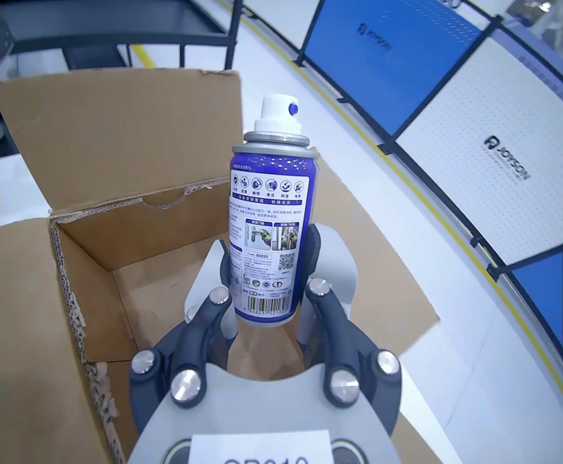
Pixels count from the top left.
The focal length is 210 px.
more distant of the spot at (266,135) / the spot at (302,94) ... spot at (302,94)
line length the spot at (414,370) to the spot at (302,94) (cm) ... 233
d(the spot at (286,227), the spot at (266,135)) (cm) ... 4
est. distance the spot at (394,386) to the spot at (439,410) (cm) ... 151
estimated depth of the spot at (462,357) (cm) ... 120
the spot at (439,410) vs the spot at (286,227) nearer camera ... spot at (286,227)
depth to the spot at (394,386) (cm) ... 6
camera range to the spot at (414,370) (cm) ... 107
